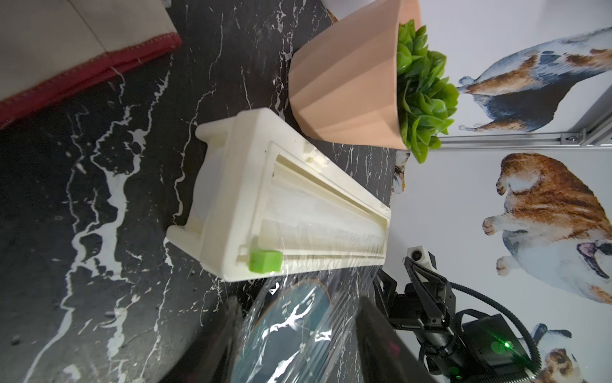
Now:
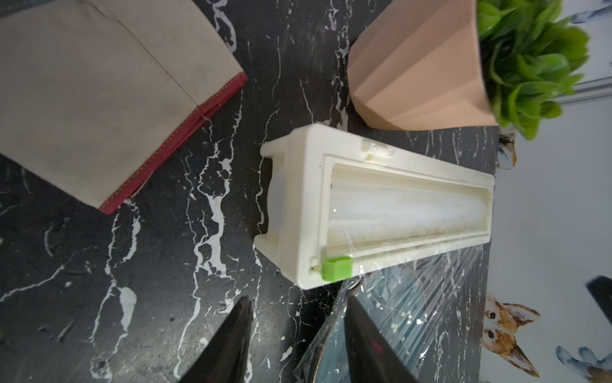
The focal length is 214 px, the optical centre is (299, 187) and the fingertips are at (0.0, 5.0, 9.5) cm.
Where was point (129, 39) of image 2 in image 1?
out of view
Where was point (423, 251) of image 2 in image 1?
[337, 262]
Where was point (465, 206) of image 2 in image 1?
[370, 229]
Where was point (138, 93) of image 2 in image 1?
out of view
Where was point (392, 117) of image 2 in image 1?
[322, 128]
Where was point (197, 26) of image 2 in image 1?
out of view
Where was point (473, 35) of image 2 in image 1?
[394, 68]
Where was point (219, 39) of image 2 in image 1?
out of view
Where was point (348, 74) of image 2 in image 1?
[289, 78]
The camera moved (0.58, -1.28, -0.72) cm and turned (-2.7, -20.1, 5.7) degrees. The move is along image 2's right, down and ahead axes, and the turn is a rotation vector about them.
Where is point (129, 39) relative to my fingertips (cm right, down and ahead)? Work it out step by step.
Match in image 1: out of view, so can't triangulate
Depth ≈ 12.6 cm
Right of the camera ≈ -10.0 cm
Down from the camera ≈ -8.2 cm
Offset = (right, down, depth) - fingertips = (-10.0, -8.2, 12.6) - (0.0, 5.0, 9.5) = (-10.0, -13.2, 3.1) cm
Between the fingers? no
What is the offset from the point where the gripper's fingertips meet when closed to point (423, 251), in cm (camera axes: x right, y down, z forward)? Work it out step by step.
Match in image 1: (337, 262)
Lens distortion: small
Corrected for the turn = (337, 262) rotated by (2.7, 20.1, -5.7) degrees = (430, 252)
Disparity in x = 430 - 423 = 7 px, too small to triangulate
Depth ≈ 19.4 cm
Right of the camera ≈ 11.2 cm
Down from the camera ≈ 5.5 cm
Offset = (right, down, depth) - fingertips = (11.2, 5.5, 19.4) - (0.0, 5.0, 9.5) = (11.2, 0.5, 9.9) cm
Between the fingers? no
